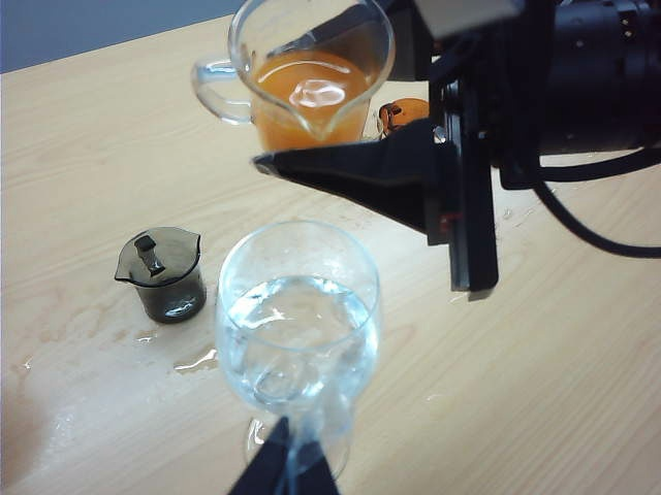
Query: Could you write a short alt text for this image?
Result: A black robotic gripper holds a clear pitcher of orange liquid above a wooden table, near a stemmed glass of clear liquid.
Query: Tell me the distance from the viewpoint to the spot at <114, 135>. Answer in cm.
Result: 53.6
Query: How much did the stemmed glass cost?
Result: The photo can't tell its price.
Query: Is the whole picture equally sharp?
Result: No, the bottom edge of the picture looks blurrier than the middle.
